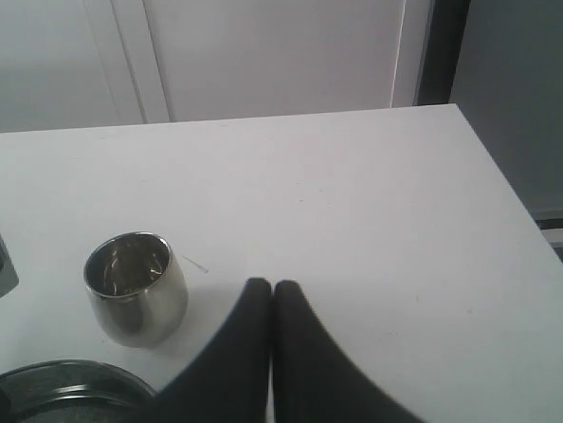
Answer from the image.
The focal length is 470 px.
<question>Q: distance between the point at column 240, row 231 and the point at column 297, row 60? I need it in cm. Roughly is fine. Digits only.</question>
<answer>66</answer>
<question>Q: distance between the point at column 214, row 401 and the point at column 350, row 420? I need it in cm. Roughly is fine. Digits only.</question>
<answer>2</answer>
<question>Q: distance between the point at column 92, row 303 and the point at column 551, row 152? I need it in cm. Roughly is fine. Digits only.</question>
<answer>113</answer>
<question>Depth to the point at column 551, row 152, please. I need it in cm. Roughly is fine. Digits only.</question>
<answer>114</answer>
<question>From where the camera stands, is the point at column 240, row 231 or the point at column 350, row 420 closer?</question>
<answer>point at column 350, row 420</answer>
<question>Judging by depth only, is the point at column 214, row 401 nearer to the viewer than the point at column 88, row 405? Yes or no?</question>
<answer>yes</answer>
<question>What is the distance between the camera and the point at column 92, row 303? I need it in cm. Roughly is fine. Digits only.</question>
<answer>36</answer>
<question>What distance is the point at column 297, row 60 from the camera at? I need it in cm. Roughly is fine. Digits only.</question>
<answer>105</answer>
